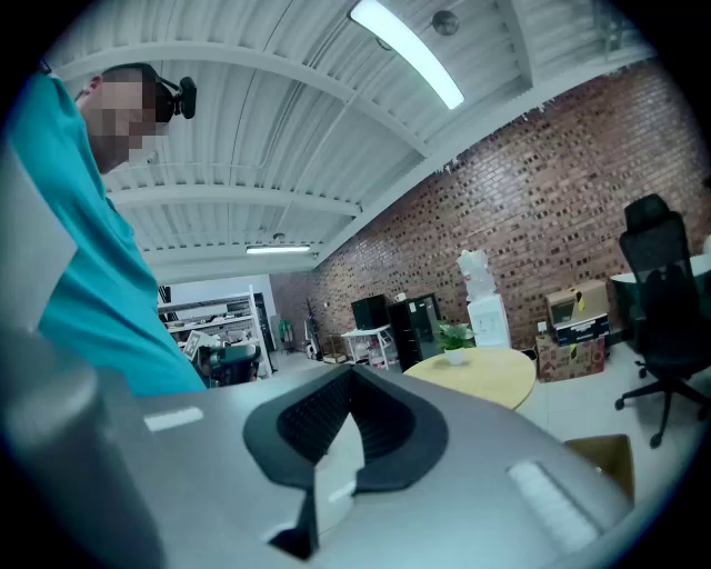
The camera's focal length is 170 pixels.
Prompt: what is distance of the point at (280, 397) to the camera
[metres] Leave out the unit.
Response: 0.063

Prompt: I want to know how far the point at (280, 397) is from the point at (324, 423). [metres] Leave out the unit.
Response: 0.037

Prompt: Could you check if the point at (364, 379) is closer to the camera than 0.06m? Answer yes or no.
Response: no

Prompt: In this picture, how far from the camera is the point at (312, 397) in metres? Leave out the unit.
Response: 0.069

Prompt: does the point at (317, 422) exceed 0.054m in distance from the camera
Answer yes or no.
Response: yes

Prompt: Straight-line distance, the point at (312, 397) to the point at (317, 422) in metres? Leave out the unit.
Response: 0.021

